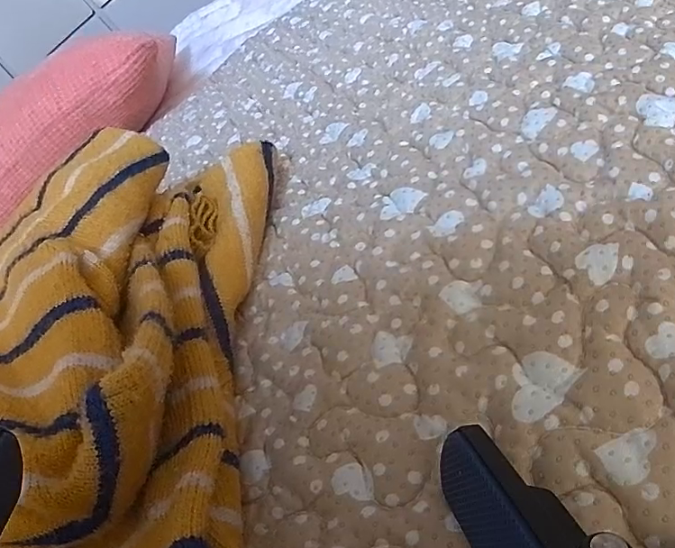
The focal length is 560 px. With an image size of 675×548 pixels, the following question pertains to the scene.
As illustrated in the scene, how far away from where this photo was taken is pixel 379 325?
15.2 cm

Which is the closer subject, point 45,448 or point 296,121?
point 45,448

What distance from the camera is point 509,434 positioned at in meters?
0.109

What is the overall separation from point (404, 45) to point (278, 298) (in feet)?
0.621

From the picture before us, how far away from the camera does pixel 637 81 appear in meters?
0.158

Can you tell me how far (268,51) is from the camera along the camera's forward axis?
1.565 ft

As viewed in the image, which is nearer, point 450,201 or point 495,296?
point 495,296

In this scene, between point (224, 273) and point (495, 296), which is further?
point (224, 273)

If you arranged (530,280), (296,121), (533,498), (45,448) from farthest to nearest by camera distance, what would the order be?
1. (296,121)
2. (530,280)
3. (45,448)
4. (533,498)

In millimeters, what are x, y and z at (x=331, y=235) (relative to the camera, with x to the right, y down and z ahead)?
(-2, -14, 198)

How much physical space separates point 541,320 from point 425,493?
4.7 centimetres

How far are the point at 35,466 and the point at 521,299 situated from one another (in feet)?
0.394

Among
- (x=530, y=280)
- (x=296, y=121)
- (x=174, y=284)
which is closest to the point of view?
(x=530, y=280)

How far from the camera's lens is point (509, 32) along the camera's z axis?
0.764ft

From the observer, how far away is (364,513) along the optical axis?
11.2 cm

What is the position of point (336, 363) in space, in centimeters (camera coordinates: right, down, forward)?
(0.0, 2.4, 15.0)

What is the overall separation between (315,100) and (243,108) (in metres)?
0.097

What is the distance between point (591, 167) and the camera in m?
0.147

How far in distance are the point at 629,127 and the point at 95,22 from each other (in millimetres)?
2083

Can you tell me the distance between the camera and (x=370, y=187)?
207 mm

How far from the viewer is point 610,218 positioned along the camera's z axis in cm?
13.1

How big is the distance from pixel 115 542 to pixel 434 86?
217 millimetres

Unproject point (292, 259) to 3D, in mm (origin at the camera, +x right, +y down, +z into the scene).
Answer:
(-16, -5, 201)
